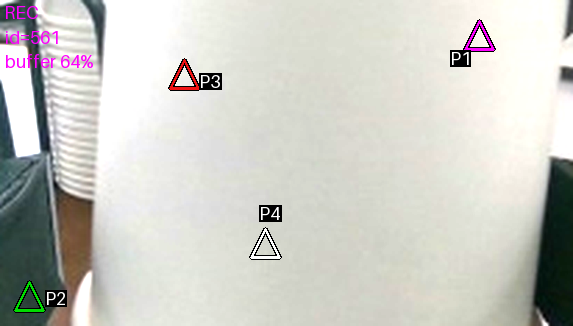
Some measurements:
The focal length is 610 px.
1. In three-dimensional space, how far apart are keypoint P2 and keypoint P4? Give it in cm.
3.9
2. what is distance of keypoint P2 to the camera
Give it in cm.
8.8
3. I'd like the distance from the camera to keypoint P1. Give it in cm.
6.6
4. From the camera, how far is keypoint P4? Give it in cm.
7.8
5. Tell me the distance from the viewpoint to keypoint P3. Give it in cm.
7.8
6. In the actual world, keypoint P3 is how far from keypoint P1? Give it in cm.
3.6
